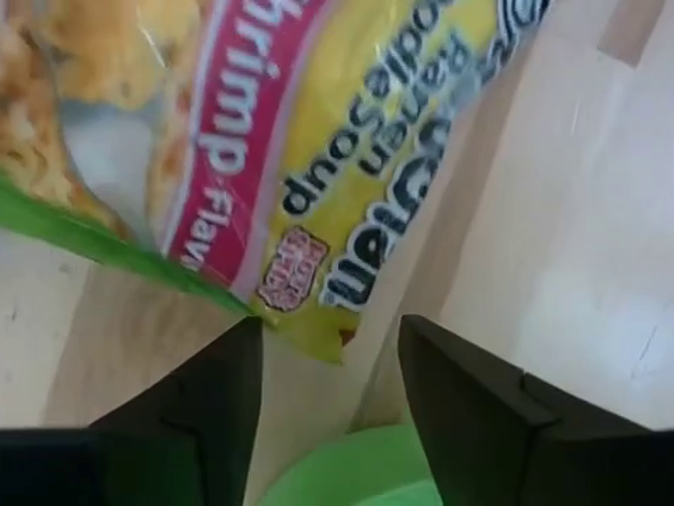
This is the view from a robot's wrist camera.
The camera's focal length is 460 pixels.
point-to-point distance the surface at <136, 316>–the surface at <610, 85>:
16.3cm
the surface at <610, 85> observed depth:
15.1cm
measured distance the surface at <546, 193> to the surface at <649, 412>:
9.2cm
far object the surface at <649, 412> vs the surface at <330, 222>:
the surface at <649, 412>
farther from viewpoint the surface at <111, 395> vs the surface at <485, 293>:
the surface at <485, 293>
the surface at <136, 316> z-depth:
12.8cm
